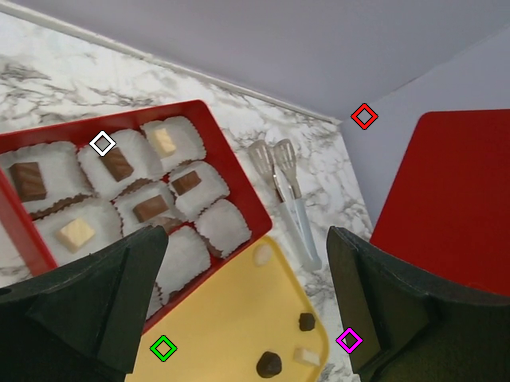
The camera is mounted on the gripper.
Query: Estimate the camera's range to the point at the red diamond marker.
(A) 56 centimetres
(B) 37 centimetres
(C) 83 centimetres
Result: (C) 83 centimetres
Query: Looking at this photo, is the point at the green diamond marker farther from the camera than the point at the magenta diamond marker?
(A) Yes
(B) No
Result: (A) Yes
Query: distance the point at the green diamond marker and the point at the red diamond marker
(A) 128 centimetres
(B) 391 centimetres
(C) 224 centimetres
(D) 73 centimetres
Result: (D) 73 centimetres
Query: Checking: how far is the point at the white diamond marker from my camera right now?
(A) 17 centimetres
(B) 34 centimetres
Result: (B) 34 centimetres
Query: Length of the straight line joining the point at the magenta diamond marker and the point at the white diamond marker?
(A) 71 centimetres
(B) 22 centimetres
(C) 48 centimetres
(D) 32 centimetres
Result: (D) 32 centimetres
